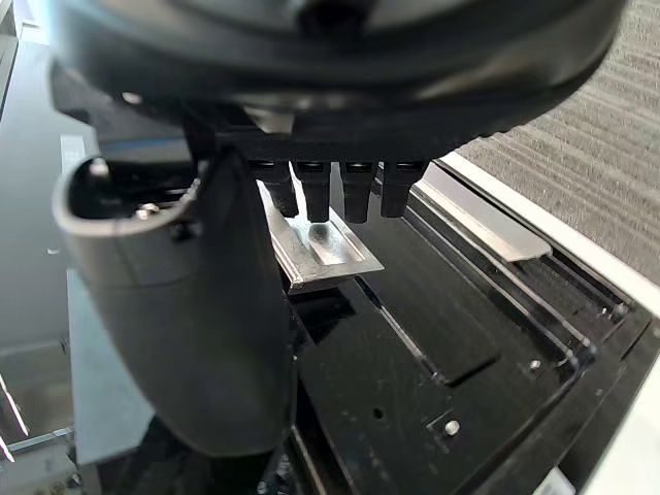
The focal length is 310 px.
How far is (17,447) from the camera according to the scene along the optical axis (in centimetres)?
9.0

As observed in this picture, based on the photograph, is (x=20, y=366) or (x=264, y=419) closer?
(x=264, y=419)

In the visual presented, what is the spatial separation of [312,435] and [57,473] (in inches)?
3.01

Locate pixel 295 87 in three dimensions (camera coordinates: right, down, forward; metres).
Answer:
(-0.006, -0.025, 0.047)

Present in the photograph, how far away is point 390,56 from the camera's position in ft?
0.141

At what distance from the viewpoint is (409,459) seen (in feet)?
0.371

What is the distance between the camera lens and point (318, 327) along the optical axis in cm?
12.8

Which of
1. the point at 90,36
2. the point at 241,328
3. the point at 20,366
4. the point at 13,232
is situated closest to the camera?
the point at 90,36

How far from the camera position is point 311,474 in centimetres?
10.1

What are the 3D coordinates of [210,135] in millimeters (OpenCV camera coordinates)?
(-22, -21, 56)

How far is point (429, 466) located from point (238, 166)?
0.122m

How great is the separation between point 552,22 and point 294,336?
0.112 metres

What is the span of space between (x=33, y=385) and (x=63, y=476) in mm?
34

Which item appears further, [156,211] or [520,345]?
[520,345]

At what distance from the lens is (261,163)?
0.270 ft

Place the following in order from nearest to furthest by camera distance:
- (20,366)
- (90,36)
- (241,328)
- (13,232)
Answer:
(90,36)
(241,328)
(20,366)
(13,232)

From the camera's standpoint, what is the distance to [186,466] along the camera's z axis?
78mm

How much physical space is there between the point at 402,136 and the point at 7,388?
14.6cm

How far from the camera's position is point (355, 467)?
10.6 cm

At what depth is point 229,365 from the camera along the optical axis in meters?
0.063

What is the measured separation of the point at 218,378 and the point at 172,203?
36 mm

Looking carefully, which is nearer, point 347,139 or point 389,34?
point 389,34

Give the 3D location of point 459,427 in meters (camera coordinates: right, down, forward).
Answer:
(0.051, 0.072, 0.128)
